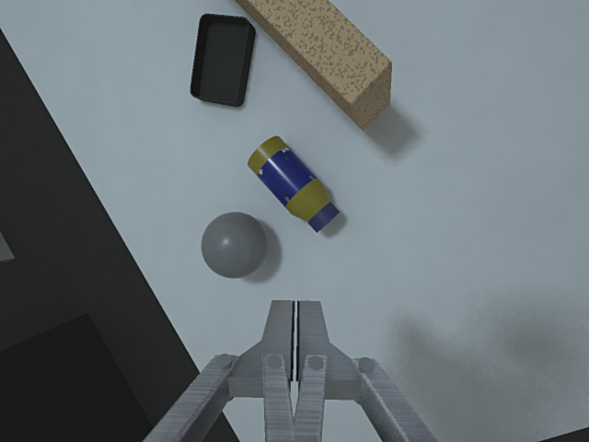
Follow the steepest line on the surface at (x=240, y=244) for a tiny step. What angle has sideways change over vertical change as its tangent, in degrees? 53
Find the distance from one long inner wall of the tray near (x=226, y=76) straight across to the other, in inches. 2
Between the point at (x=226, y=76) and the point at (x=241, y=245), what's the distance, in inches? 7
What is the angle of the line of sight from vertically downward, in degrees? 17
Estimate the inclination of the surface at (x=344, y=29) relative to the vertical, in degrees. 90
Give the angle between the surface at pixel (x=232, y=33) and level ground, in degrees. 0
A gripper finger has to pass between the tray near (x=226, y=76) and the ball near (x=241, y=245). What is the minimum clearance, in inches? 4
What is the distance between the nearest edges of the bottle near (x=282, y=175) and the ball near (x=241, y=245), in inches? 1
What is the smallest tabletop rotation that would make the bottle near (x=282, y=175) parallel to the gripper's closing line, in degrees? 45
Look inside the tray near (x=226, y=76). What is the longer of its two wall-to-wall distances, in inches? 3
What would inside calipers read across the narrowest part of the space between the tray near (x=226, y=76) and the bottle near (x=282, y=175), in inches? 2
